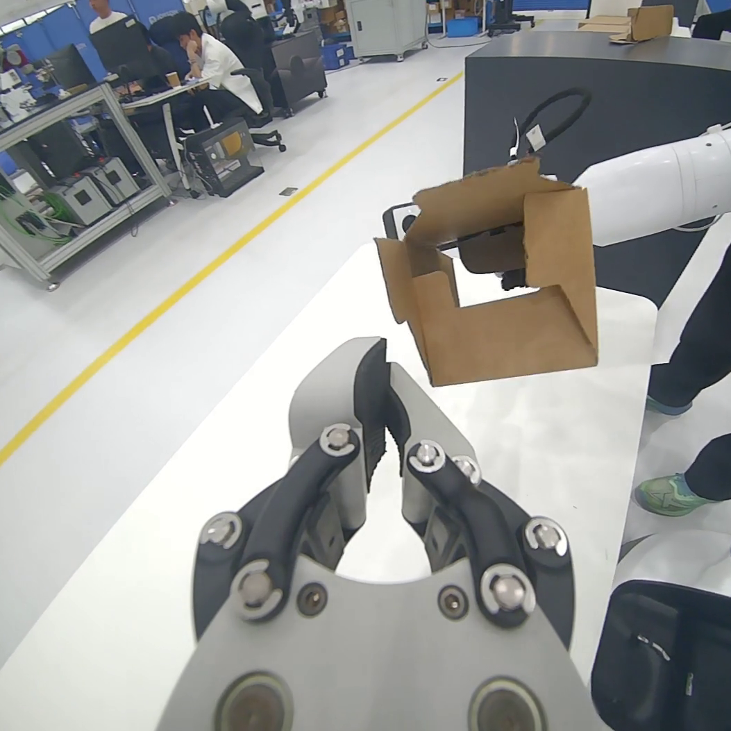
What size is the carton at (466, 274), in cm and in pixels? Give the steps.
True size ≈ 8.9 cm
Endpoints: (385, 285), (594, 258)
Apparent size = √((594 − 385)² + (285 − 258)²) = 211 px
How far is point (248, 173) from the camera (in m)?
2.745
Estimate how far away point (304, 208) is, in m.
2.319
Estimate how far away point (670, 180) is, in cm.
28.5
